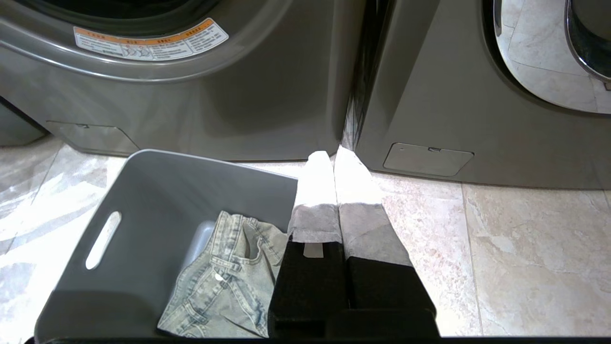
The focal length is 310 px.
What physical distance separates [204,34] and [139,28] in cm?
9.3

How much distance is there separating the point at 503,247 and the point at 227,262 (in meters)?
0.58

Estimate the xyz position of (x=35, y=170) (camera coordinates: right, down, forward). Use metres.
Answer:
(-0.671, 0.003, 0.753)

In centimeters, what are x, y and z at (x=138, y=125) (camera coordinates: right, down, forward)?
(-34.2, -9.0, 62.4)

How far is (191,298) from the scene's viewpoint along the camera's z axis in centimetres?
56.5

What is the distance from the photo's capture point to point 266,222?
23.45 inches

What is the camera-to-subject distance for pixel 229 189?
503mm

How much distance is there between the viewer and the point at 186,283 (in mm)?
582

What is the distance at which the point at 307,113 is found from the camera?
0.59m

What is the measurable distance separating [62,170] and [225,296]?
0.54 m

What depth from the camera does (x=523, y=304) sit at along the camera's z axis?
2.021 feet

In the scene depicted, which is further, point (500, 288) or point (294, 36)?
point (500, 288)

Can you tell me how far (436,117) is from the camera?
20.78 inches

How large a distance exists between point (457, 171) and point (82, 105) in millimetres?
772

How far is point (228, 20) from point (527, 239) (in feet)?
2.45

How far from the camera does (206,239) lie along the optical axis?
0.67m

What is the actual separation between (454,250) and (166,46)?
681mm

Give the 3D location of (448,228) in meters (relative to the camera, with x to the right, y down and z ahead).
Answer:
(0.319, 0.131, 0.678)

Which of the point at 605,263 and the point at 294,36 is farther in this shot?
the point at 605,263

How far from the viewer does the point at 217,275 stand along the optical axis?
576 mm
